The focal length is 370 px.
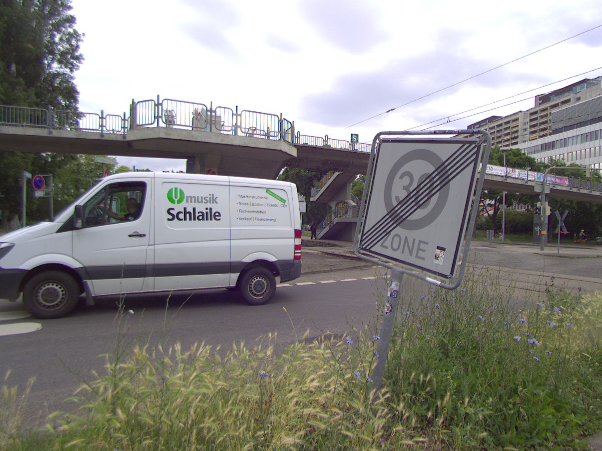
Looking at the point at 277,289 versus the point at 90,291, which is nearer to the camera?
the point at 90,291

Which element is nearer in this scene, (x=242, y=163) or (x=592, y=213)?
(x=242, y=163)

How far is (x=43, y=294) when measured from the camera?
5.62 metres

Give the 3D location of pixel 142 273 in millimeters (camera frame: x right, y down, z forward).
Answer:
(-2589, 760, 6157)

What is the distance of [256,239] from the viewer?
23.0ft

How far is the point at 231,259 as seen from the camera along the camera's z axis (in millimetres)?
6849

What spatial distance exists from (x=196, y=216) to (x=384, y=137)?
458 centimetres

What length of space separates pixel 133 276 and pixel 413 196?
521 cm

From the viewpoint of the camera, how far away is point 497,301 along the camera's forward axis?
7.17 m

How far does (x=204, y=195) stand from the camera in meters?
6.68

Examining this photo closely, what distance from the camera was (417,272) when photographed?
460 inches

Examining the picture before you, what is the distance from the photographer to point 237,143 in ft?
42.9

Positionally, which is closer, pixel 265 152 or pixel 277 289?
pixel 277 289

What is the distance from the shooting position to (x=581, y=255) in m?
17.6

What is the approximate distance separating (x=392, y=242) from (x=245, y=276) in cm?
482

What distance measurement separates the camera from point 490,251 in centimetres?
1982

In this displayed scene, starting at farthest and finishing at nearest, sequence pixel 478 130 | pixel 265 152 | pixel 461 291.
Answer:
pixel 265 152, pixel 461 291, pixel 478 130

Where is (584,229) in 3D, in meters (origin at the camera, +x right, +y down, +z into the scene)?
(43.77, 0.57, 55.46)

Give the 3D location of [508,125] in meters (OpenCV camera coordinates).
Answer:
(1.17, -0.54, 2.04)

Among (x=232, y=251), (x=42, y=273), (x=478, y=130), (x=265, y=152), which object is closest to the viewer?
(x=478, y=130)

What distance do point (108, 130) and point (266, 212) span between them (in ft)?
51.5

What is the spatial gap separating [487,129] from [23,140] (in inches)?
897

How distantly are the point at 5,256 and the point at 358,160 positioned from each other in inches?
890
